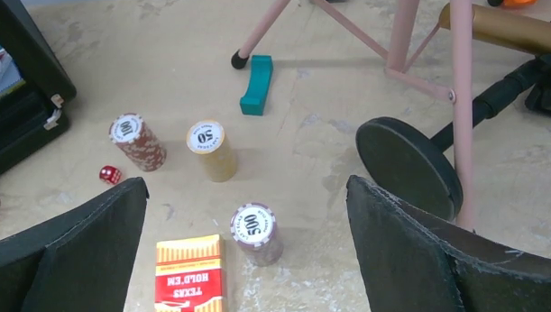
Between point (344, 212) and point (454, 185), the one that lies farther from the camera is point (344, 212).
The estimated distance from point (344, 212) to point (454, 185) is 12 cm.
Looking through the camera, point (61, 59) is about 57 cm away.
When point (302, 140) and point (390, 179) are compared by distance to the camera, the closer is point (390, 179).
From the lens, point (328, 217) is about 41 cm away.
